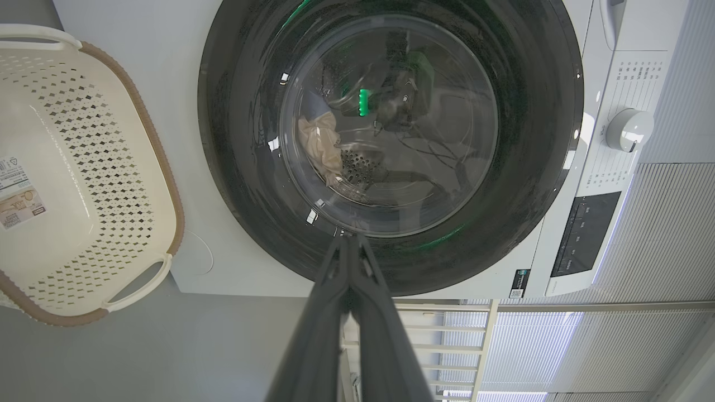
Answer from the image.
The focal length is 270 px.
Q: Where along the depth axis is the control dial seen at x=628, y=129, counting from the camera?
A. 0.318 m B. 0.180 m C. 0.561 m D. 0.102 m
A: A. 0.318 m
Q: From this vantage point, how far off is the spot at pixel x=483, y=237?
A. 0.793 m B. 0.378 m
A: B. 0.378 m
Q: distance from camera to the spot at pixel x=434, y=254?
A. 2.634 m B. 0.751 m C. 0.401 m D. 1.406 m
A: C. 0.401 m
Q: Estimate the distance from the camera to the spot at pixel x=605, y=357.
A. 2.557 m B. 1.197 m C. 5.465 m D. 11.680 m
A: B. 1.197 m
